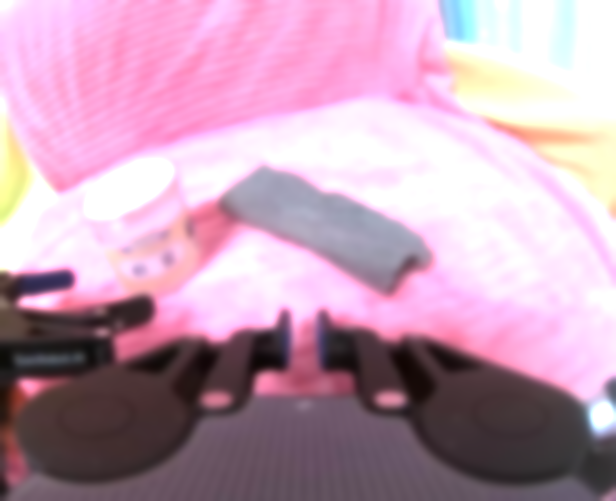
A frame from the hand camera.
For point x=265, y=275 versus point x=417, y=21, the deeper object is point x=417, y=21.
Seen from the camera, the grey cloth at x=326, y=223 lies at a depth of 23.4 centimeters.
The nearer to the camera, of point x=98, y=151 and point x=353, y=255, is point x=353, y=255.
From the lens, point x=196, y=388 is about 6.9 centimeters away.
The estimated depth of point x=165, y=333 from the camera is 18.6 centimeters.
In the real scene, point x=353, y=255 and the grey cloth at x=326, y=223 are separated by 4.6 centimeters, point to point.
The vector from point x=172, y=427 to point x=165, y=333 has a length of 16.2 centimeters.
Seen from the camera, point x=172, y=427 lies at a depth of 4.4 centimeters.
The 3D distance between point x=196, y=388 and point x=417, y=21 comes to 63.3 centimeters.
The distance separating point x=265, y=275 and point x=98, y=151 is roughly 39.2 centimeters.
